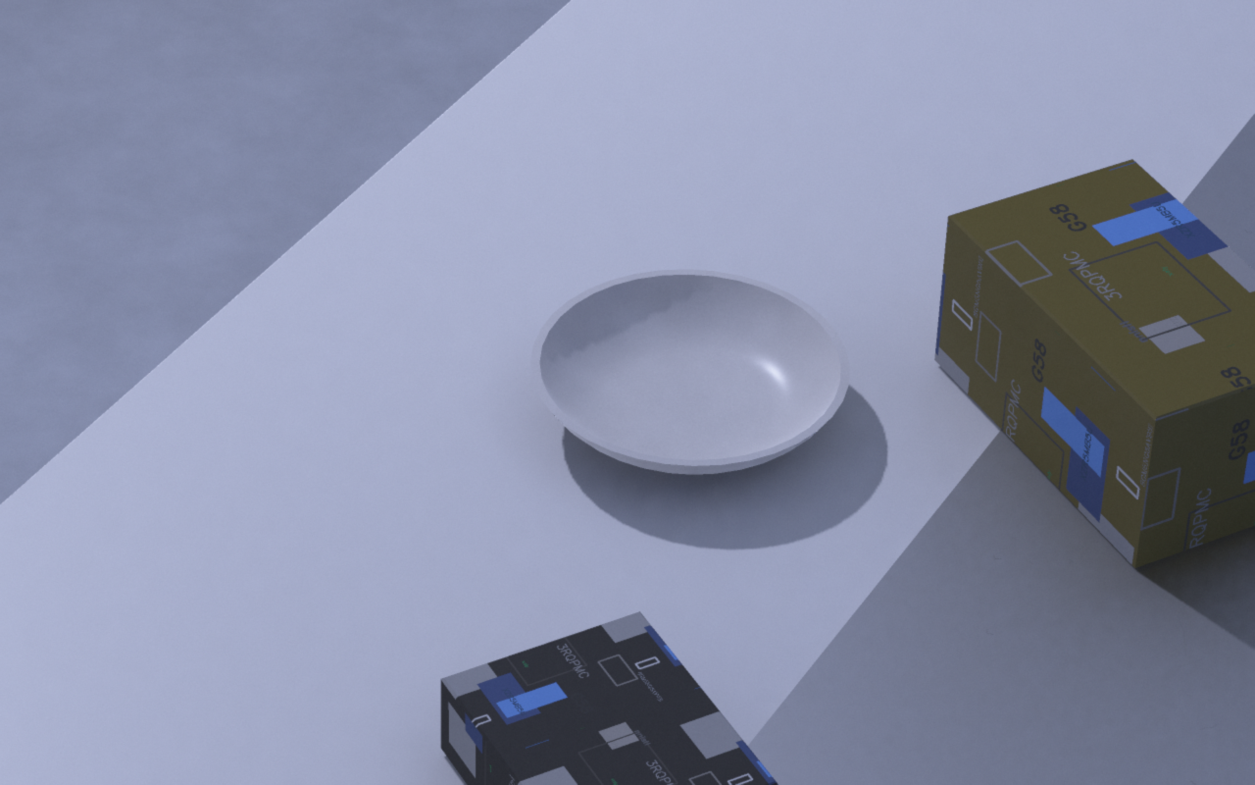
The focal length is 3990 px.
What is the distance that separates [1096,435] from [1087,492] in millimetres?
24

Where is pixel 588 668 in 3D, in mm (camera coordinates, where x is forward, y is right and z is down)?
(1178, -11, 81)

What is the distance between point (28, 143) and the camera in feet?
8.757

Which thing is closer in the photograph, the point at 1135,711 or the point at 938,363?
the point at 1135,711

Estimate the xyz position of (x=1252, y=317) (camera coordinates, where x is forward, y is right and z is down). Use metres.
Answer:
(1.268, 0.199, -0.024)

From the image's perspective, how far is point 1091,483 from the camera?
4.178ft

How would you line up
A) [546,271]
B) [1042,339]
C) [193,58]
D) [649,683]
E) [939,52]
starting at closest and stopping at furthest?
[649,683]
[1042,339]
[546,271]
[939,52]
[193,58]

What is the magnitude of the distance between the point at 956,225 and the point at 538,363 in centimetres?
14.4

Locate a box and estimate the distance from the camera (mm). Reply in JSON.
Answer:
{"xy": [1111, 353], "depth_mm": 1252}

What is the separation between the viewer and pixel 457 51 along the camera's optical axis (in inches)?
109.05

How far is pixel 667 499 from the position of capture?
128.7 cm

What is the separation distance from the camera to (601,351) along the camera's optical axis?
1.335 m

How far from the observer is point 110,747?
1190 millimetres

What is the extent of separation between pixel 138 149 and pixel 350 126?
0.471 ft

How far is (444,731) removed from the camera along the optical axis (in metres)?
1.184

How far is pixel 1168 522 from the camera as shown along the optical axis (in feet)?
4.130

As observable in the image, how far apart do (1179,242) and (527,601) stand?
0.245 m

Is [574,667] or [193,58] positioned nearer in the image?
[574,667]
